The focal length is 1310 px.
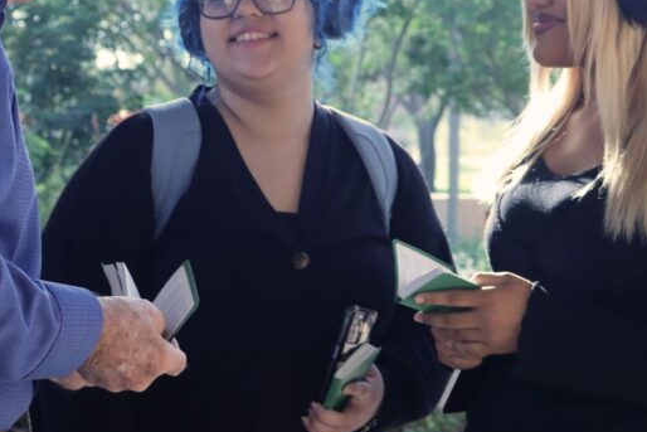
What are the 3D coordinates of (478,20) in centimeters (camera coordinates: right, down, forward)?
(140, -175, 1170)

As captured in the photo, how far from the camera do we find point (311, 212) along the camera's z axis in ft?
9.74

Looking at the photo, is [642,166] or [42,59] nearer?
[642,166]

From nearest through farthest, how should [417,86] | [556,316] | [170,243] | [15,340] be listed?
1. [15,340]
2. [556,316]
3. [170,243]
4. [417,86]

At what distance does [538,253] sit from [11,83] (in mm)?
1139

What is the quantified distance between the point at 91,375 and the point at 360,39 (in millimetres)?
1815

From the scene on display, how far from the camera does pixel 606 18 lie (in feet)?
8.46

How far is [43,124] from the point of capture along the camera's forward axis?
40.5 feet

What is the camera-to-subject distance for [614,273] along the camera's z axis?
244 cm

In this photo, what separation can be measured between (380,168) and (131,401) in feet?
2.57

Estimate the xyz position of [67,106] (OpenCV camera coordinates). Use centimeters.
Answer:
(-253, -108, 1300)

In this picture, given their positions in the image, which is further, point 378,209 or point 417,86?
point 417,86

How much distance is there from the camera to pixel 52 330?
6.13 ft

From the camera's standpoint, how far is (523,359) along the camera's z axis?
2.44 meters

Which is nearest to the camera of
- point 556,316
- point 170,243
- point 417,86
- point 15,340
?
point 15,340

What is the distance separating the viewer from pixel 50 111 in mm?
12542

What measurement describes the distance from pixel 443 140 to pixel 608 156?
133ft

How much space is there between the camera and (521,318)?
8.01ft

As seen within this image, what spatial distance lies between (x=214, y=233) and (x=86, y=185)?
0.96ft

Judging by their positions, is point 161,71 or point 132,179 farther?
point 161,71

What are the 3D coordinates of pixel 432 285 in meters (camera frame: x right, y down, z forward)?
(0.20, 0.12, 2.38)

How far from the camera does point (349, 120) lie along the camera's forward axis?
10.5 ft

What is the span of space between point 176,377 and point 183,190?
1.31 feet
